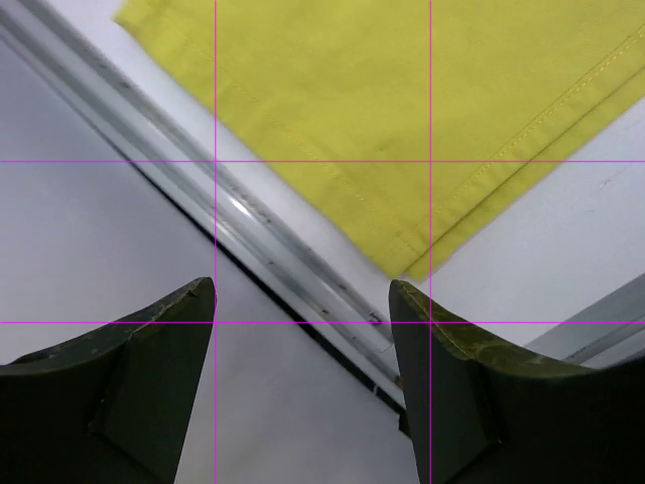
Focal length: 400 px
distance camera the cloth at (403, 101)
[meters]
0.173 metres
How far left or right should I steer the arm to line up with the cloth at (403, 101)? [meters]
Right 0.044 metres
